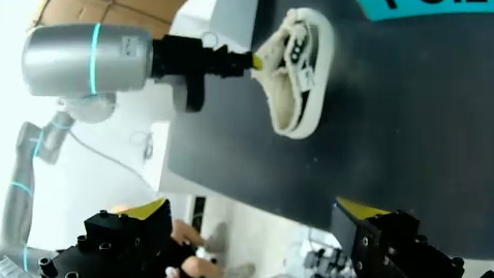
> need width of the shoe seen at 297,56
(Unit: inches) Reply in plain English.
To grasp the shoe seen at 297,56, the gripper must open about 4.7 in.
